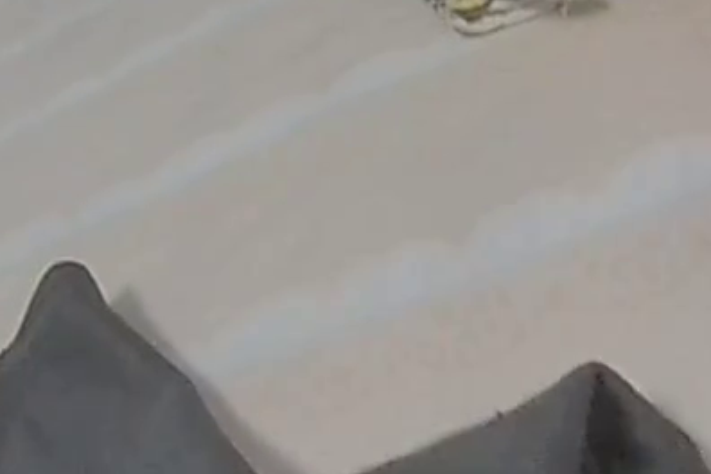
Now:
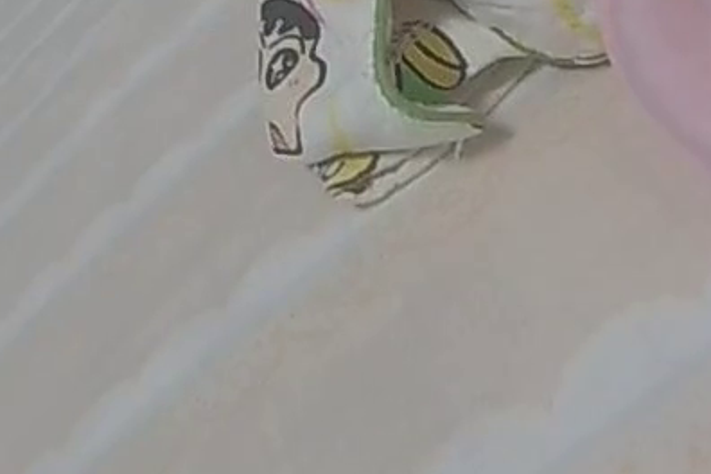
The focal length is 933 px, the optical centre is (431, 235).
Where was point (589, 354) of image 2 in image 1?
[638, 163]
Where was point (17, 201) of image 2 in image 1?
out of view
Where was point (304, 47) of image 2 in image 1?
out of view
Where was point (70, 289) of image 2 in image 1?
[175, 58]
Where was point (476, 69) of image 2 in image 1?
out of view
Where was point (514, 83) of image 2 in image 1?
out of view
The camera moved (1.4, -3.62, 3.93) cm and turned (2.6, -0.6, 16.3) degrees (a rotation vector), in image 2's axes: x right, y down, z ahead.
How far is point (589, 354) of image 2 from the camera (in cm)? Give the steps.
Same point in image 1: (638, 163)
Lens distortion: small
With the camera's turn undone = (638, 163) rotated by (-2.6, 0.6, -16.3) degrees = (625, 148)
Shift in y = 148 - 354 = -206 px
Pixels from centre = 148 - 235 = -87 px
Depth = (focal length · move down - pixels from centre · move ahead) / shift = (933 · (-3.62) - (-87) · 3.93) / (-206) = (-3377.46 - (-341.91)) / (-206) = -3035.55 / (-206) = 14.7 cm
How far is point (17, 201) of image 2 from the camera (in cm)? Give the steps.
Same point in image 1: out of view, so can't triangulate
Estimated depth ≈ 34.0 cm
